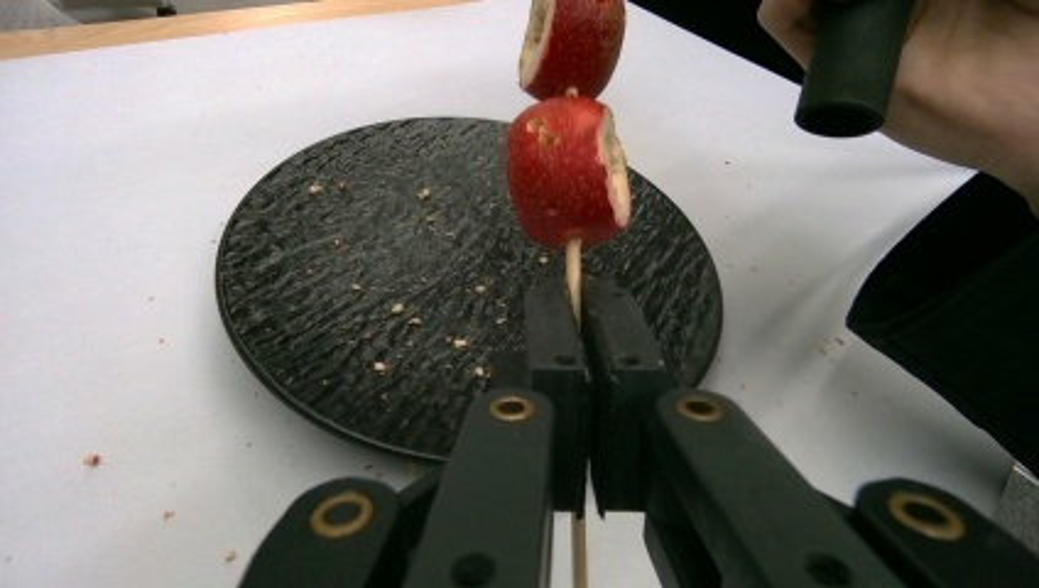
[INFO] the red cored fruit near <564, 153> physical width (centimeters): 2.2
